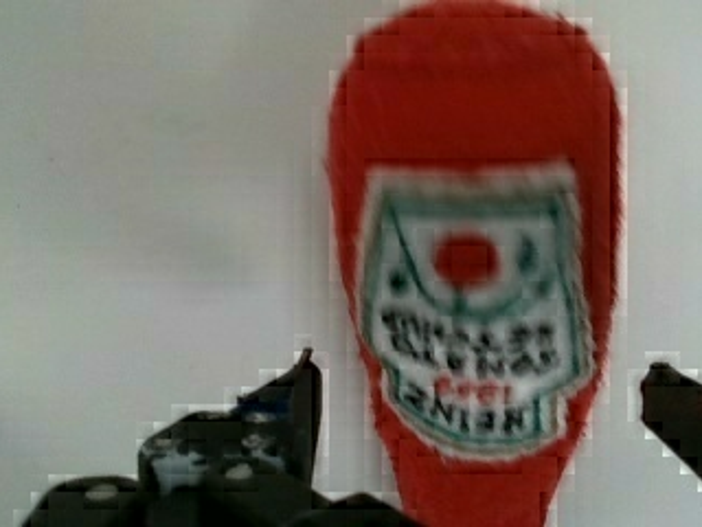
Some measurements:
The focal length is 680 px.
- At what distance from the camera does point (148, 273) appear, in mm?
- 197 mm
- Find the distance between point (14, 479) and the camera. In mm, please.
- 200 mm
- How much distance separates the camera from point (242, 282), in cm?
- 19.8 cm
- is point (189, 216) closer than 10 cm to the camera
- no
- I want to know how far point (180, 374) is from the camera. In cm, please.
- 19.7 cm
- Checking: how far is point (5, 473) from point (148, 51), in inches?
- 5.1 in
